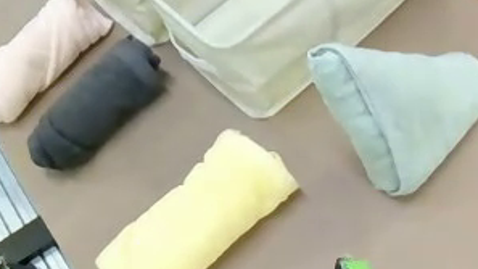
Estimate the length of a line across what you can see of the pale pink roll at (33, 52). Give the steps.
Actual size ≈ 8.8 cm
Edges: (17, 34), (57, 77)
Apparent size = √((57 − 17)² + (77 − 34)²) = 59 px
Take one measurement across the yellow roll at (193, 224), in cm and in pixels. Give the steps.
Actual size ≈ 8.6 cm
Edges: (166, 193), (220, 255)
Apparent size = √((220 − 166)² + (255 − 193)²) = 82 px
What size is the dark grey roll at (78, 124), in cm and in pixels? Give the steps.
Actual size ≈ 21.2 cm
Edges: (37, 164), (153, 53)
Apparent size = √((153 − 37)² + (164 − 53)²) = 161 px
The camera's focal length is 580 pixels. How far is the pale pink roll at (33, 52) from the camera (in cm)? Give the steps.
Distance = focal length × actual size / apparent size = 580 × 8.8 / 59 = 86.5 cm
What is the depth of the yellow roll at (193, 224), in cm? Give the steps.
Distance = focal length × actual size / apparent size = 580 × 8.6 / 82 = 60.8 cm
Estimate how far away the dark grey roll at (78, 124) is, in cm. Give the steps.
Distance = focal length × actual size / apparent size = 580 × 21.2 / 161 = 76.4 cm
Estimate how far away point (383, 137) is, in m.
0.504
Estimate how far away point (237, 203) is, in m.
0.585
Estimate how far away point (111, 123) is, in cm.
76.0
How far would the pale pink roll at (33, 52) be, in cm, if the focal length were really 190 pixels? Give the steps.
Distance = focal length × actual size / apparent size = 190 × 8.8 / 59 = 28.3 cm
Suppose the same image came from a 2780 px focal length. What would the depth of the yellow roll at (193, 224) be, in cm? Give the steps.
Distance = focal length × actual size / apparent size = 2780 × 8.6 / 82 = 291.6 cm
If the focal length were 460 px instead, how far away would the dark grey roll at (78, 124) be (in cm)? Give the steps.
Distance = focal length × actual size / apparent size = 460 × 21.2 / 161 = 60.6 cm
